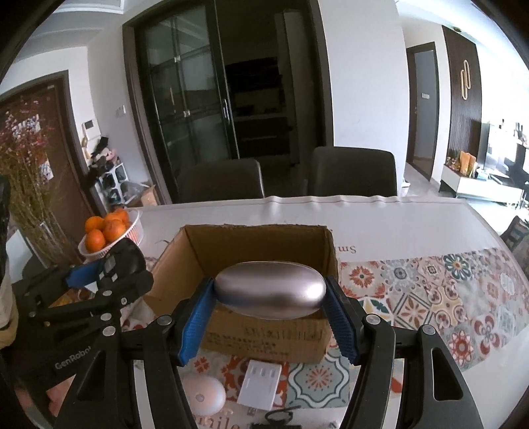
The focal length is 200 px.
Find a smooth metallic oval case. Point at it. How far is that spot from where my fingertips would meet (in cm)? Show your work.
Where the fingertips would meet: pixel (269, 283), depth: about 12.9 cm
Smooth metallic oval case: pixel (276, 291), depth: about 9.7 cm
Ahead = object depth - fingertip depth = 9.7 - 12.9 = -3.2 cm
Right of the fingertips: about 0.3 cm
Down from the fingertips: about -0.5 cm
Straight-line distance = sqrt(ahead^2 + right^2 + down^2) = sqrt((-3.2)^2 + 0.3^2 + (-0.5)^2) = 3.3 cm
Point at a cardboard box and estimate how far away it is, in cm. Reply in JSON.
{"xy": [201, 250], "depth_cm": 32.9}
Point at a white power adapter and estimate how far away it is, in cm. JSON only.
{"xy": [261, 379], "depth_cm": 22.8}
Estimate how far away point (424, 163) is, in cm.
250.2
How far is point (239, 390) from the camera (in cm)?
22.6
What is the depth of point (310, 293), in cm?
9.7
